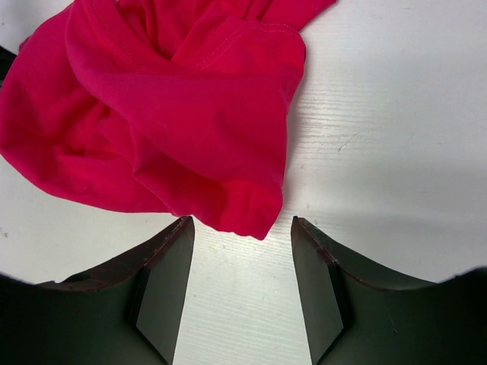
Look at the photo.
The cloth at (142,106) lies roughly 11.5 cm from the fingertips.
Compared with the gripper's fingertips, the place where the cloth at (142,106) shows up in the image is higher.
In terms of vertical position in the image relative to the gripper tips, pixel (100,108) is further up.
